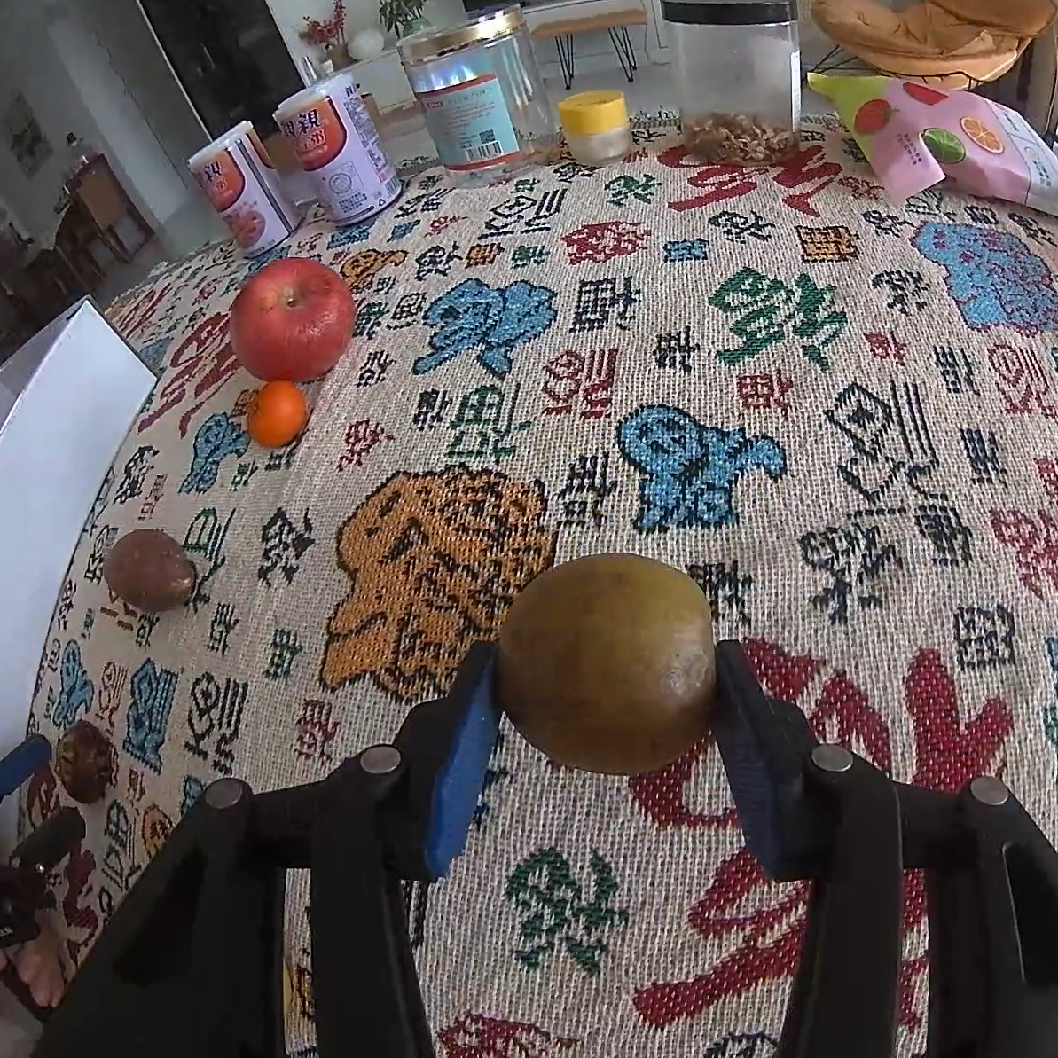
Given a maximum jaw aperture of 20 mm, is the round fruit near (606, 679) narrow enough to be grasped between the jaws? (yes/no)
No

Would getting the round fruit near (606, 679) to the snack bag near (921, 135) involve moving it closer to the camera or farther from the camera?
Farther

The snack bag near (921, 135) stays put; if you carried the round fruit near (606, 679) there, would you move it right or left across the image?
Right

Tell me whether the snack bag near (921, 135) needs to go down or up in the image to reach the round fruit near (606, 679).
Down

